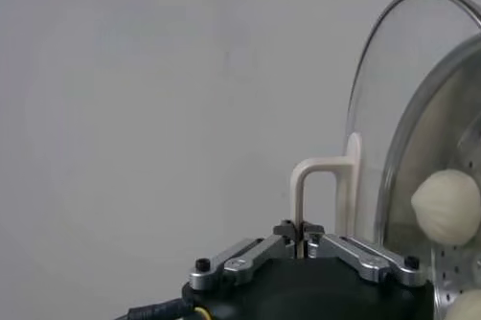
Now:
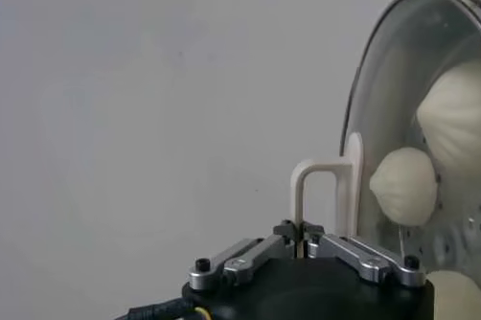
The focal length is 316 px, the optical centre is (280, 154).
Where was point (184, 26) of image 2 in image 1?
[236, 29]
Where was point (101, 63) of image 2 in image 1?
[151, 55]
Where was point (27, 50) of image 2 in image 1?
[84, 34]
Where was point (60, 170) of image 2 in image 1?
[97, 151]
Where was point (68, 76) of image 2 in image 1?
[119, 63]
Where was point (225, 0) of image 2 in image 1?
[278, 10]
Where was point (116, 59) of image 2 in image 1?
[167, 53]
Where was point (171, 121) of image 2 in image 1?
[211, 118]
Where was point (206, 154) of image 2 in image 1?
[240, 154]
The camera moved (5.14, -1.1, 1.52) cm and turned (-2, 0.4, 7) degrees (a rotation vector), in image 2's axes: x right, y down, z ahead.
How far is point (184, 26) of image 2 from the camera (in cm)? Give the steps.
Same point in image 1: (236, 29)
Lens distortion: small
Corrected for the turn = (236, 29) rotated by (2, -0.4, -7) degrees = (217, 23)
Parallax in x = 217 - 184 = 33 px
Pixels from centre = 217 - 280 = -63 px
Depth = (focal length * move right - pixels from centre * move ahead) / parallax = (316 * 5.14 - (-63) * 1.52) / 33 = (1624.24 - (-95.76)) / 33 = 1720 / 33 = 52.1 cm
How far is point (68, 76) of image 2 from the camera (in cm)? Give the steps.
Same point in image 1: (119, 63)
Lens distortion: small
Corrected for the turn = (119, 63) rotated by (2, -0.4, -7) degrees = (104, 71)
Parallax in x = 104 - 68 = 36 px
Pixels from centre = 104 - 280 = -176 px
Depth = (focal length * move right - pixels from centre * move ahead) / parallax = (316 * 5.14 - (-176) * 1.52) / 36 = (1624.24 - (-267.52)) / 36 = 1891.76 / 36 = 52.5 cm
